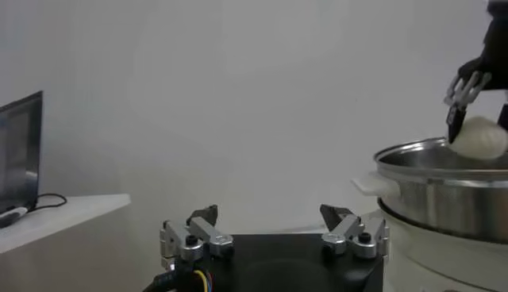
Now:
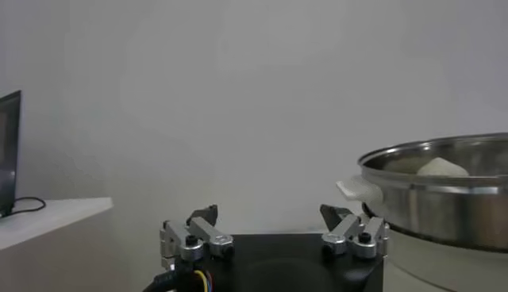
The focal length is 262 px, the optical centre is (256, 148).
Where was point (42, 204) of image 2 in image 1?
[63, 200]
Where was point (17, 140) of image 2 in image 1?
[40, 138]
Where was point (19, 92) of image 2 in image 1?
[40, 92]
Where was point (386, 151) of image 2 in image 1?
[402, 148]
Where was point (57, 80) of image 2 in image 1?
[75, 81]
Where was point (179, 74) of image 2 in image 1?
[192, 73]
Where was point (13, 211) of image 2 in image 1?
[37, 206]
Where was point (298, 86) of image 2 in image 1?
[310, 82]
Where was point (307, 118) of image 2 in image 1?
[319, 115]
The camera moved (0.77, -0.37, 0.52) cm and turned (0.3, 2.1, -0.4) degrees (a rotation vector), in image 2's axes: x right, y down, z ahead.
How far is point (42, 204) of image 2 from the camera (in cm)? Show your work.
Match in image 1: (63, 200)
Lens distortion: small
Corrected for the turn = (63, 200) rotated by (-0.3, -2.1, 0.4) degrees = (47, 202)
Parallax in x = 47 - 42 = 5 px, too small to triangulate
Depth ≈ 51.8 cm
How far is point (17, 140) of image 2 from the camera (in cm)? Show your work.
Match in image 1: (40, 138)
Lens distortion: small
Corrected for the turn = (40, 138) rotated by (-0.3, -2.1, 0.4) degrees = (23, 137)
Parallax in x = 23 - 17 = 6 px, too small to triangulate
Depth ≈ 53.8 cm
